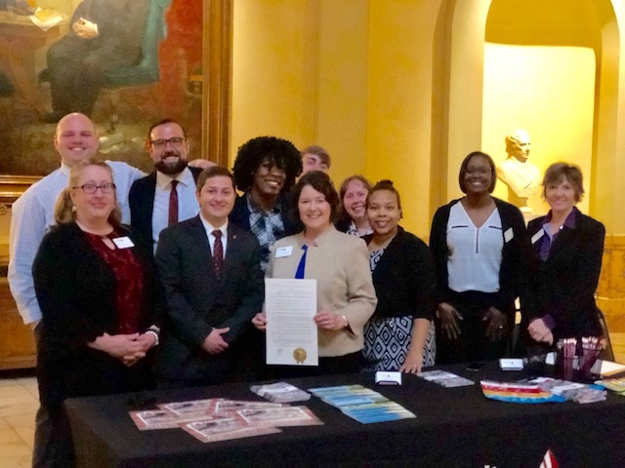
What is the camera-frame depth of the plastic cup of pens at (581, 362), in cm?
348.2
